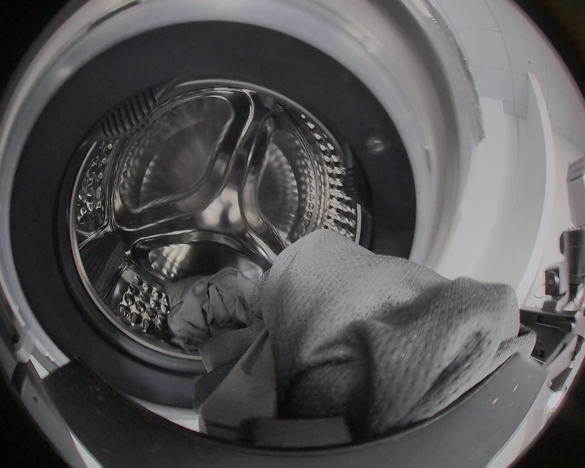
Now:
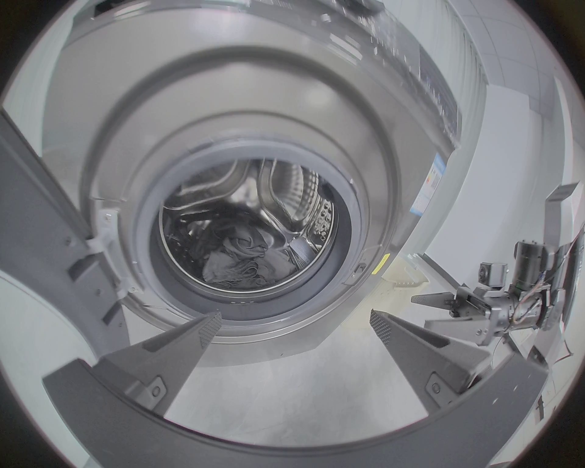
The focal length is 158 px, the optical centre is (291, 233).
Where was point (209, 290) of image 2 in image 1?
[166, 356]
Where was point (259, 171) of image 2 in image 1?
[242, 179]
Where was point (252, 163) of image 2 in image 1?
[233, 167]
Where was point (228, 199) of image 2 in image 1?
[200, 217]
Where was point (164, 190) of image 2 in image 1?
moved
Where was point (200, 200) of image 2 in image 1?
[163, 217]
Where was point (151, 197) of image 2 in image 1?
moved
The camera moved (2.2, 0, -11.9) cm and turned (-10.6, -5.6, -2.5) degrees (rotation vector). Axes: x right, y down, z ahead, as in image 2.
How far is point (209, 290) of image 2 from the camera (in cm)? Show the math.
In image 1: (166, 356)
Lens distortion: too large to triangulate
Depth by eye ~ 28.7 cm
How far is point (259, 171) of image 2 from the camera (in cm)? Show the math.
In image 1: (242, 179)
Lens distortion: small
Corrected for the turn = (242, 179) rotated by (10.6, 5.6, 2.5) degrees = (258, 144)
Disparity in y = 144 - 171 = -27 px
Pixels from centre = 144 - 233 = -89 px
Depth = (focal length * move down - pixels from centre * move ahead) / disparity = (158 * 0 - (-89) * (-11.9)) / (-27) = (0 - 1059.1) / (-27) = -1059.1 / (-27) = 39.2 cm
